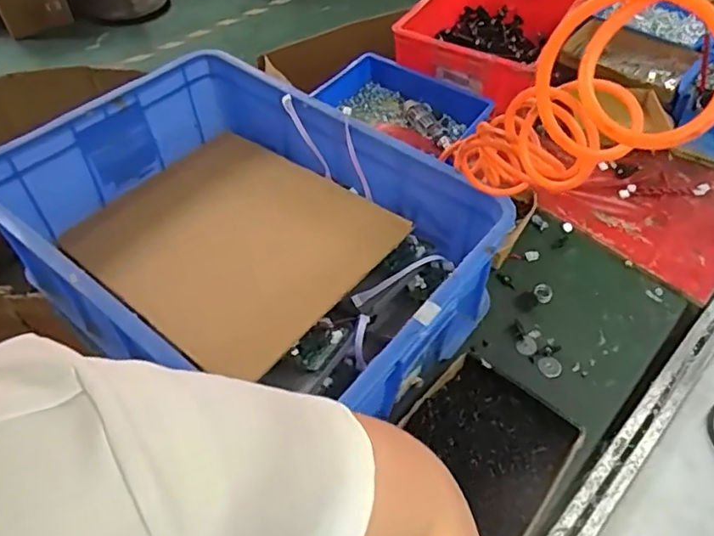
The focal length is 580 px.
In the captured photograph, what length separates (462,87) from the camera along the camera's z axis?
3.555 feet

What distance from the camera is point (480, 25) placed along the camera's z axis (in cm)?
126.7

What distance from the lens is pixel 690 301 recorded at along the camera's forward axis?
84.5cm

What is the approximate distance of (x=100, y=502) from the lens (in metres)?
0.174

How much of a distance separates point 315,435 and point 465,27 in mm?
1218

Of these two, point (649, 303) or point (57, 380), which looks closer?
point (57, 380)

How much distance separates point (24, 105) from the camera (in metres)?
1.313

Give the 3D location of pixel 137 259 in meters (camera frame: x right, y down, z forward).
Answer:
(-0.286, -0.016, 0.791)

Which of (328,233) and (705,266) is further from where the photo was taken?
(705,266)

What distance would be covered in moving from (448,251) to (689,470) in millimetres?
394

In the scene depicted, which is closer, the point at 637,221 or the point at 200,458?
the point at 200,458

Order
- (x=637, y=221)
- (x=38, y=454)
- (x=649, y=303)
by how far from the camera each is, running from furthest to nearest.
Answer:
(x=637, y=221) → (x=649, y=303) → (x=38, y=454)

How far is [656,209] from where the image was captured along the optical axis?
95.0 cm

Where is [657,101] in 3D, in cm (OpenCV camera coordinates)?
(58.7, -32.5, 106.9)

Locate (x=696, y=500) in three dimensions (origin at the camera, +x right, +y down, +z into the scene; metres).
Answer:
(0.396, 0.267, 0.687)

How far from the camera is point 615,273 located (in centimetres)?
88.3

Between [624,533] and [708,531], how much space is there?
0.318 feet

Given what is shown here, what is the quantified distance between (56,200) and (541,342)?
2.363 ft

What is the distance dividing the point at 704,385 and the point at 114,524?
0.804 metres

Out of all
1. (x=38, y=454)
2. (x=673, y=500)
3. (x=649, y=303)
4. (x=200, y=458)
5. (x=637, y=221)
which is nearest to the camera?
(x=38, y=454)

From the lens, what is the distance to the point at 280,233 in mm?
809

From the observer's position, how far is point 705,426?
2.426ft

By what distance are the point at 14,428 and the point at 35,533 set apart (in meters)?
0.027
